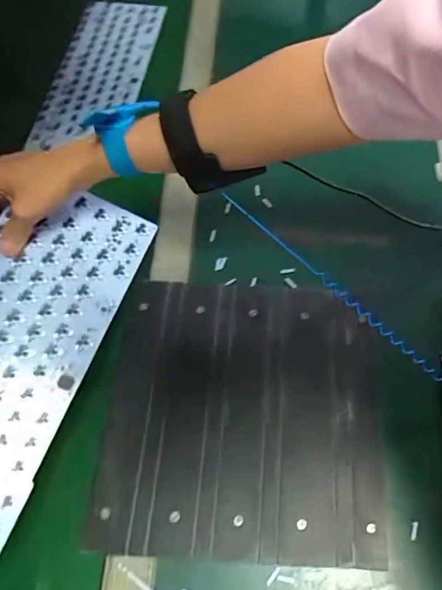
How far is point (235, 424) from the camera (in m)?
0.39
